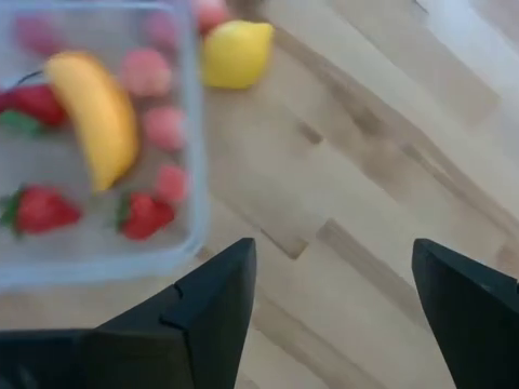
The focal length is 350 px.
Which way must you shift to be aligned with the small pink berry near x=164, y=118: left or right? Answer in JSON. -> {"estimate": "left"}
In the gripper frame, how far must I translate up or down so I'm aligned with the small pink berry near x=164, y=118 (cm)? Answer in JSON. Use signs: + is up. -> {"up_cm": 1.8}
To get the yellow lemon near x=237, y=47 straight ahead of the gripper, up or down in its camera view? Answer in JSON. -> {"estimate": "up"}
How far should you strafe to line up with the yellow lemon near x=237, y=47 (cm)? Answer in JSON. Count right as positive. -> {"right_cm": -6.2}
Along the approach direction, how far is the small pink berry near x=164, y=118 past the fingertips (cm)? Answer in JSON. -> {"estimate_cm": 16.5}
